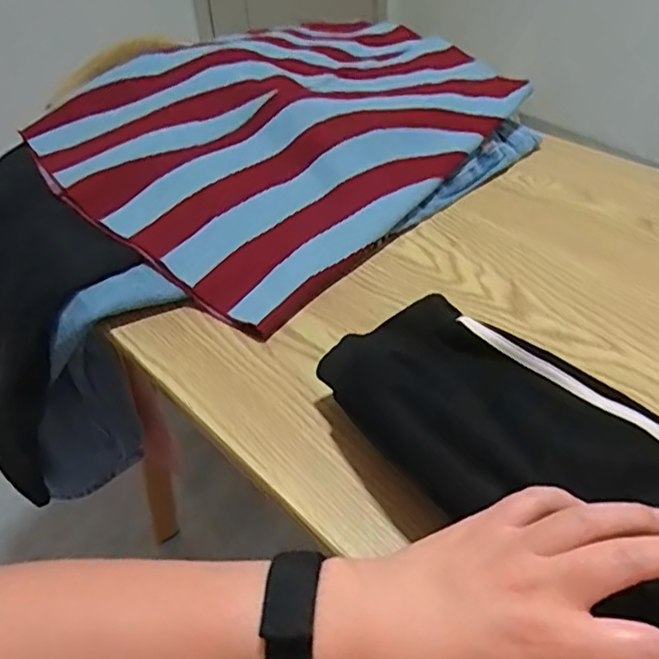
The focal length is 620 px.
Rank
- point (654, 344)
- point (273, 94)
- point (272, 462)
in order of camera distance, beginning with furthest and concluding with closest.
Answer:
point (273, 94) → point (654, 344) → point (272, 462)

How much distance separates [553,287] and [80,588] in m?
0.445

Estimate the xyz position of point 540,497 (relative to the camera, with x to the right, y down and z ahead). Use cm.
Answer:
(10.2, 8.1, 30.0)

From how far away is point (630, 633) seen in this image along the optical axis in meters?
0.243

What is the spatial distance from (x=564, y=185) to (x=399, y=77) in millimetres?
238

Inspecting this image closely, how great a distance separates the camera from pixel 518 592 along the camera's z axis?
26.2 cm

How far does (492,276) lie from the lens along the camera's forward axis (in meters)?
0.569

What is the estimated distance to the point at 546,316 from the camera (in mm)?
527

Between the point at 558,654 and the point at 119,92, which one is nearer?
the point at 558,654

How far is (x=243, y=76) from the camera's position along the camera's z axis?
71.2cm

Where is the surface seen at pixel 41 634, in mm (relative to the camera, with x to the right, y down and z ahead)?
(-124, 132, 268)

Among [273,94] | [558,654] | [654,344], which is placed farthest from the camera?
[273,94]

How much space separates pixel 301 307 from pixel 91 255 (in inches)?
7.22

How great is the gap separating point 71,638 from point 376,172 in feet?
1.640

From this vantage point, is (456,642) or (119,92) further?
(119,92)

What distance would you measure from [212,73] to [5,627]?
63.9 centimetres

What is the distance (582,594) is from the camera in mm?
257

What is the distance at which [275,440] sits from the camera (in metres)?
0.440

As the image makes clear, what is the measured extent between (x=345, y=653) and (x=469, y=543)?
0.074 meters

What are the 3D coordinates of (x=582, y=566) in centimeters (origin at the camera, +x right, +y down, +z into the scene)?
(10.5, 9.9, 25.8)

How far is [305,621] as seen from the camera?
263mm

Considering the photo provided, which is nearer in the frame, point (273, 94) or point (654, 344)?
point (654, 344)

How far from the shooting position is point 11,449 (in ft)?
2.089
